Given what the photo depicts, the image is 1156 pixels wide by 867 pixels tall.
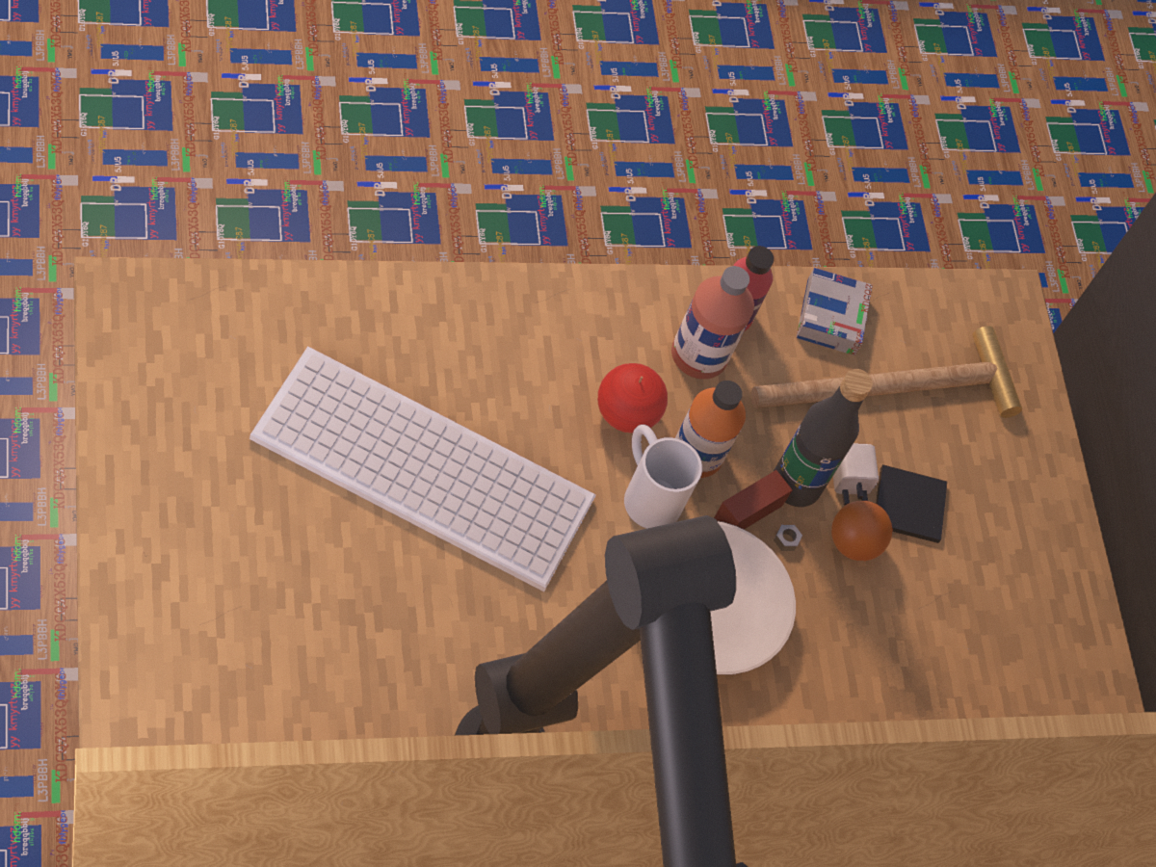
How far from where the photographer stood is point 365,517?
8.103ft

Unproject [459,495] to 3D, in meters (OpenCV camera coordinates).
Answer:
(-0.127, 0.067, 2.486)

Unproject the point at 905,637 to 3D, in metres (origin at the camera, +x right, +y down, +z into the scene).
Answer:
(0.359, 0.224, 2.531)

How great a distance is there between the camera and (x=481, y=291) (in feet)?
8.657

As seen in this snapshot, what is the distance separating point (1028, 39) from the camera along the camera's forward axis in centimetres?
388.6

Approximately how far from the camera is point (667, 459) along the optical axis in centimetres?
252.3

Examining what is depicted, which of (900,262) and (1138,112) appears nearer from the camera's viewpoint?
(900,262)

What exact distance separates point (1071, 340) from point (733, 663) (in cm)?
75.7

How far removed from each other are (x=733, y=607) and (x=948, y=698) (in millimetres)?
254

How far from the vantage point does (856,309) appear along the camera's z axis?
2.696 metres

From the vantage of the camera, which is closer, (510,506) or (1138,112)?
(510,506)

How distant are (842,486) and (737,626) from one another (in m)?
0.216

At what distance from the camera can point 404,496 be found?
97.40 inches

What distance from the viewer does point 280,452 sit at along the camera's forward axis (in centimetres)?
247.8

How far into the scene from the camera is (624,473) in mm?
2560

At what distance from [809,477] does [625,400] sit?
0.218 m

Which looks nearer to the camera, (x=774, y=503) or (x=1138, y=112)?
(x=774, y=503)
